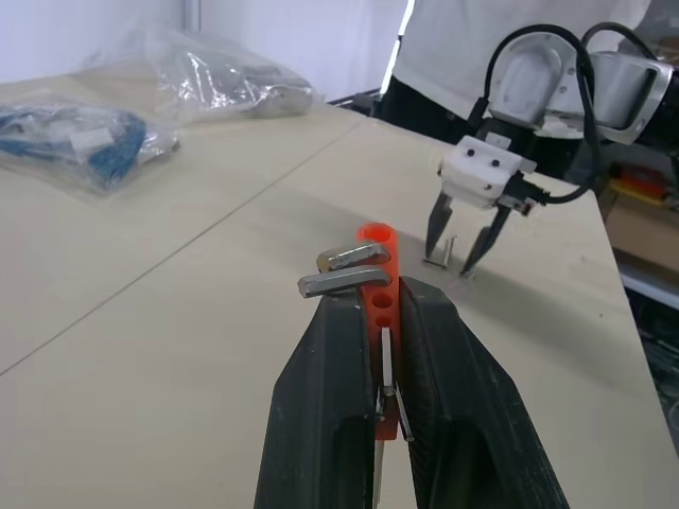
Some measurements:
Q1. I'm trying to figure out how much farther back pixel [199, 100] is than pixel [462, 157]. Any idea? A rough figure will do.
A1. 0.26 m.

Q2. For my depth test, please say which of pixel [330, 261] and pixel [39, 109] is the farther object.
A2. Pixel [39, 109].

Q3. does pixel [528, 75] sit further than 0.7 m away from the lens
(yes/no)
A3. No.

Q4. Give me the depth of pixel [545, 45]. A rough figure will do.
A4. 0.31 m.

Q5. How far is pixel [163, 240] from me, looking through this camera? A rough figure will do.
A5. 0.36 m.

